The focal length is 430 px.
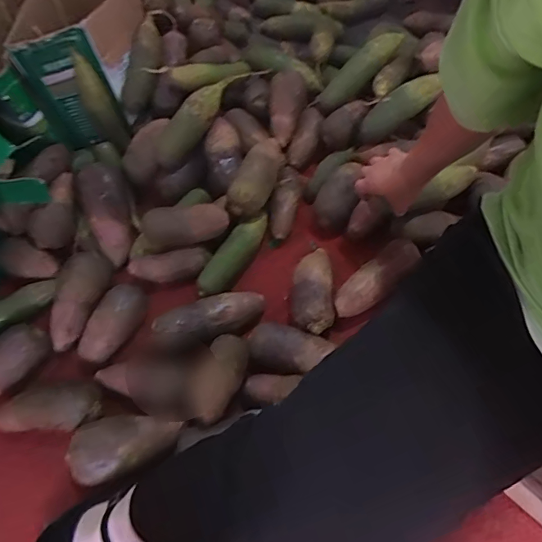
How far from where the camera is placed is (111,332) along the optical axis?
685 millimetres

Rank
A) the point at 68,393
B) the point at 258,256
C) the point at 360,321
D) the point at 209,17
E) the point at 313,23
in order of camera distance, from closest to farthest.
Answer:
the point at 68,393, the point at 360,321, the point at 258,256, the point at 209,17, the point at 313,23

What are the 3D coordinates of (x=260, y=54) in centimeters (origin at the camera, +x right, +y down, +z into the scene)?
(-2.5, -49.4, 98.6)

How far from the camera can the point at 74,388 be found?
2.092 ft

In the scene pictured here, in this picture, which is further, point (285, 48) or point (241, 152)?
point (285, 48)

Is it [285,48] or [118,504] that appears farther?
[285,48]

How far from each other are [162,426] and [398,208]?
1.546ft

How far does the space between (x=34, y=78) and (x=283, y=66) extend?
0.469 metres

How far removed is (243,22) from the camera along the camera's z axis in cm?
115.0

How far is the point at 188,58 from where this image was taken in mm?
937

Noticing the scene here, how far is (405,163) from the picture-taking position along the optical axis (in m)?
0.565

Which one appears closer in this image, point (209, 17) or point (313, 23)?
point (209, 17)

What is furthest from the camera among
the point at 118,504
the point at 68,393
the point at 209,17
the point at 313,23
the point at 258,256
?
the point at 313,23

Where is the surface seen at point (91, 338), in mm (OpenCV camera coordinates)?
(-282, 107, 679)

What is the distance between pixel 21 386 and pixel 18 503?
168 millimetres

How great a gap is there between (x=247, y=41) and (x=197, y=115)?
1.589 ft

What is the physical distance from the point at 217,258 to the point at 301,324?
7.69 inches

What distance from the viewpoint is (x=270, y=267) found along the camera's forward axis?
0.784 m

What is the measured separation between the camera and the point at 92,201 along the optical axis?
2.643 ft

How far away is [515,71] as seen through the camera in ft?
1.005

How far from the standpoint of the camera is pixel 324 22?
3.700 feet

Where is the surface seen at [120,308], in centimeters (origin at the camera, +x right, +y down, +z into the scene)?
(-24.6, 6.1, 70.5)

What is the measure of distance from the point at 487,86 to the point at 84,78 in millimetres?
749
